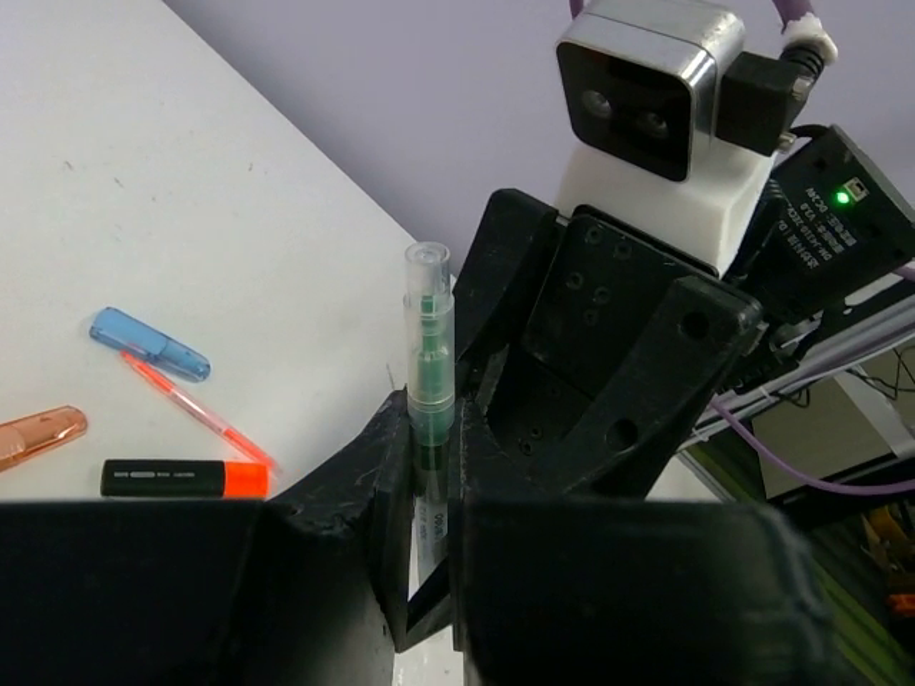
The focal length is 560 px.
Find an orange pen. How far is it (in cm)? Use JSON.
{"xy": [220, 428], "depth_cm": 41.8}
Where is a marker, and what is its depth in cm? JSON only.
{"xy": [125, 478], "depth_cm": 34.9}
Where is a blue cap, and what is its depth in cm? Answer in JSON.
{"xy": [116, 329], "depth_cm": 39.7}
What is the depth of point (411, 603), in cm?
14.5
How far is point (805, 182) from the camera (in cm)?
20.0
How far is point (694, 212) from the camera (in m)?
0.162
